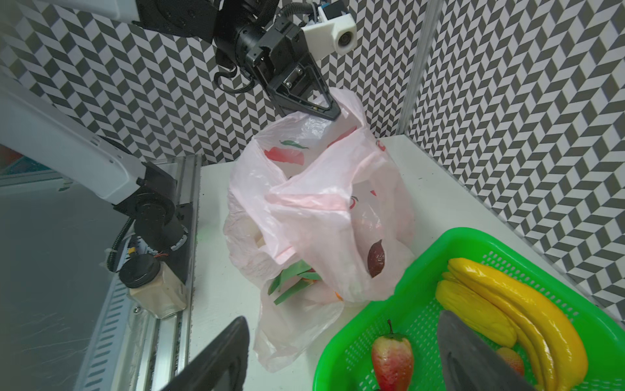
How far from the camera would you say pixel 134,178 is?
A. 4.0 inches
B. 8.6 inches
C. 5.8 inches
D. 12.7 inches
D. 12.7 inches
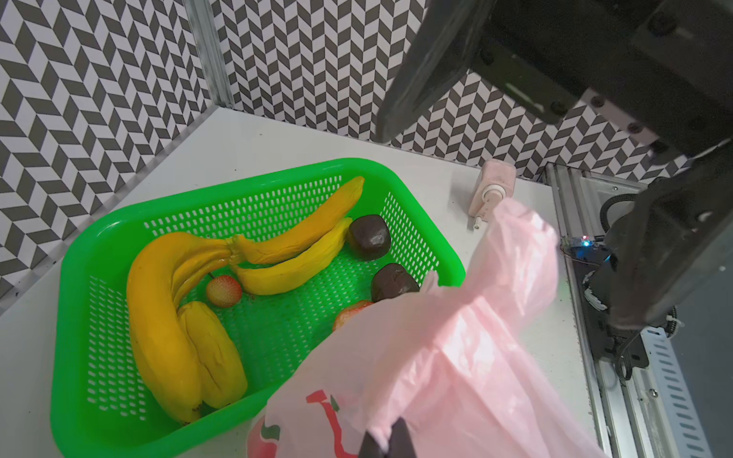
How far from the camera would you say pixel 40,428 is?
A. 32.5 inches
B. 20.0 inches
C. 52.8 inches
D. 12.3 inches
D. 12.3 inches
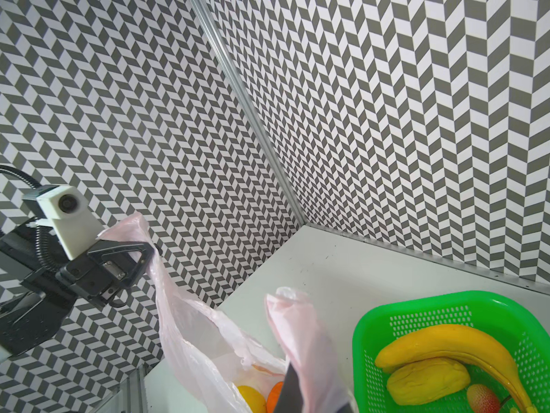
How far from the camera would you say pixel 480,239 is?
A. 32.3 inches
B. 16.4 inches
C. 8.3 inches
B. 16.4 inches
